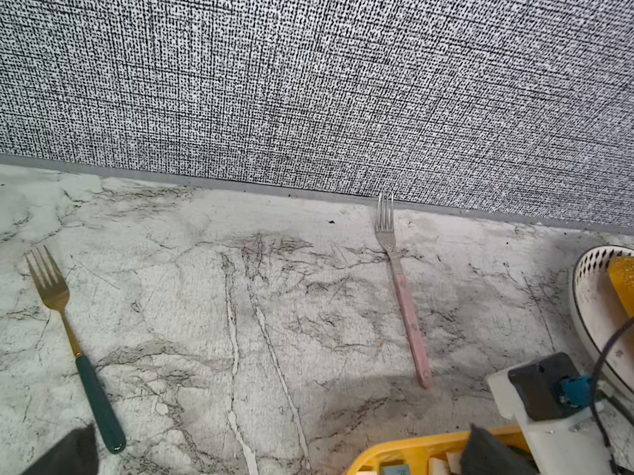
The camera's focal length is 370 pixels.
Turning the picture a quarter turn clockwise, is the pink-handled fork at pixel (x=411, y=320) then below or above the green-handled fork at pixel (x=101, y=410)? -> below
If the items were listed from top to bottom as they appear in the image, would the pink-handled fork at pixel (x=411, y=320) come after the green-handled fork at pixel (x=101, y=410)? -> no
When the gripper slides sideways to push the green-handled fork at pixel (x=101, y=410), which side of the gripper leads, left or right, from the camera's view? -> left
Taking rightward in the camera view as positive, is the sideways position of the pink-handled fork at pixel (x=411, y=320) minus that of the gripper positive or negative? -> positive
